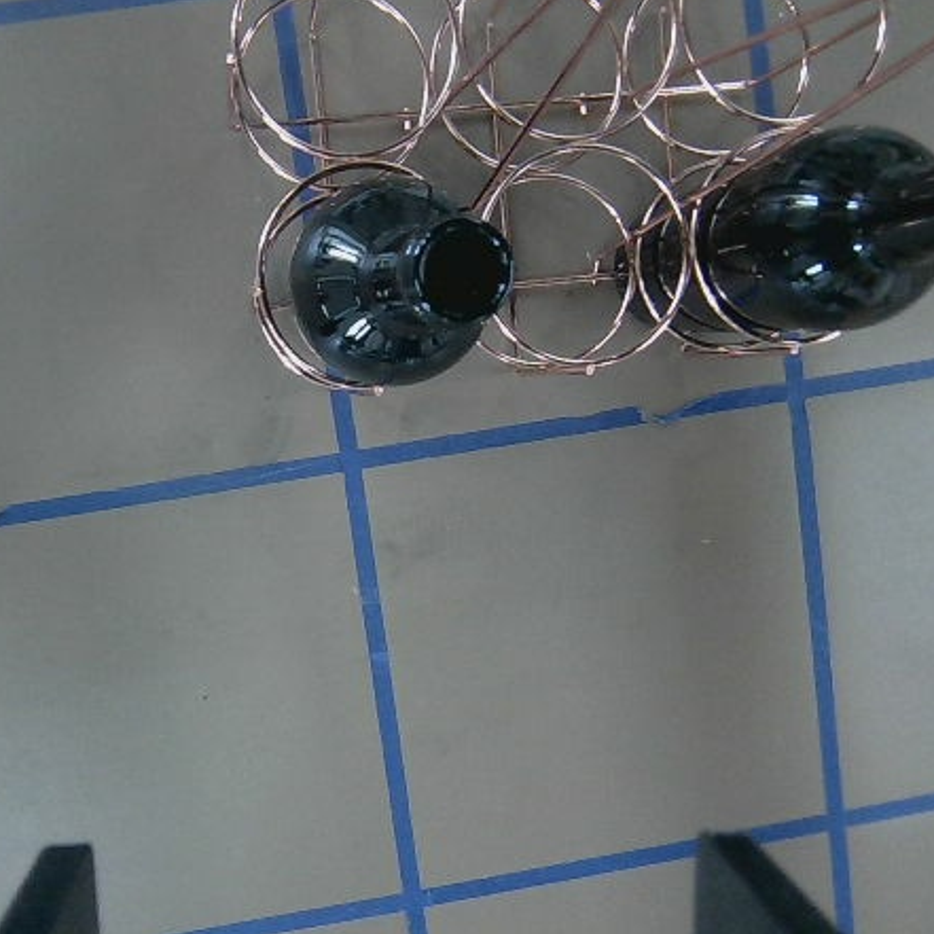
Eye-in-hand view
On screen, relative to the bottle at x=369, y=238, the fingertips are lower.
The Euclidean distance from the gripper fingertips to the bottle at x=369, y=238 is 0.214 m.
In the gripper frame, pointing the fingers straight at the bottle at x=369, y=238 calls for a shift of 0.005 m right and 0.128 m up.
